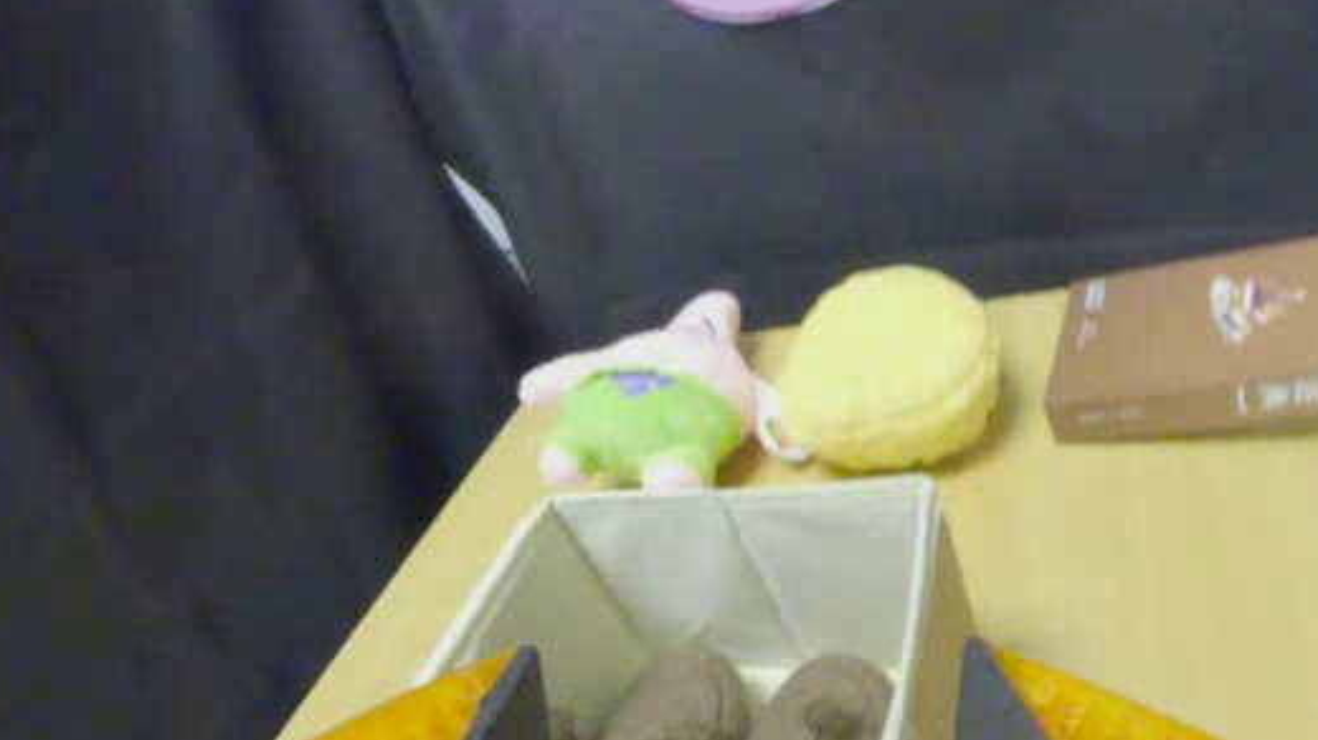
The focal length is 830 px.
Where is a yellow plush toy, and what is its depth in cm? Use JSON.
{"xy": [893, 368], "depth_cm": 55.2}
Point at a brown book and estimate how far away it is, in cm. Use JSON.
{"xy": [1263, 335], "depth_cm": 49.3}
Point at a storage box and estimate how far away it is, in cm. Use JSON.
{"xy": [792, 571], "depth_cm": 38.6}
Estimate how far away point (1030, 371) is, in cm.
63.2
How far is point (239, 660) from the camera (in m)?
0.582
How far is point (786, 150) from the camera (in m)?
0.925
